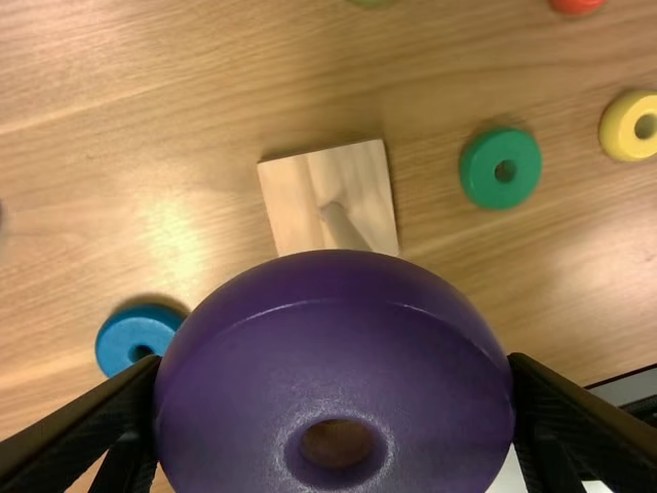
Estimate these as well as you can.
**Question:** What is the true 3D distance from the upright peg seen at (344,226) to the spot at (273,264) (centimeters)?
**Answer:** about 13.7 cm

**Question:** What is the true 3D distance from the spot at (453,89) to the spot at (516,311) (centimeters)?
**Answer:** about 19.1 cm

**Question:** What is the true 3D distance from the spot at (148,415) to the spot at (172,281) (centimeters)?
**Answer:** about 22.9 cm

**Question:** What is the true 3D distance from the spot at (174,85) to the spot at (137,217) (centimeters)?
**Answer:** about 9.1 cm

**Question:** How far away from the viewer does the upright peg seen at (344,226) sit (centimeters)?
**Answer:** about 21.7 cm

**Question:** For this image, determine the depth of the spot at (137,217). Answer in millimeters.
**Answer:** about 273 mm

